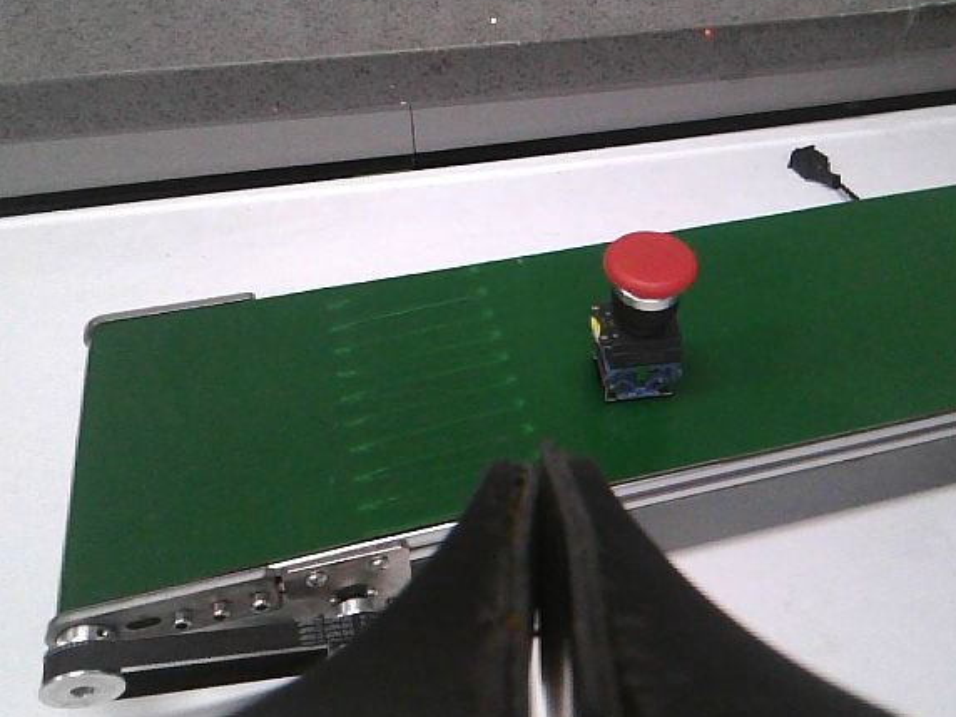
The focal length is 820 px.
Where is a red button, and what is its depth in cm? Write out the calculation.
Position in the image: (645, 263)
Edges: (605, 265), (697, 265)
Size in pixels = 697 - 605 = 92 px
Physical size ≈ 3.6 cm
Depth = focal length · physical size / size in pixels = 820 · 3.6 / 92 = 32.1 cm
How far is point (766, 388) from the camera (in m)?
0.381
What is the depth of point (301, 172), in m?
0.591
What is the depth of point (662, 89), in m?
0.606
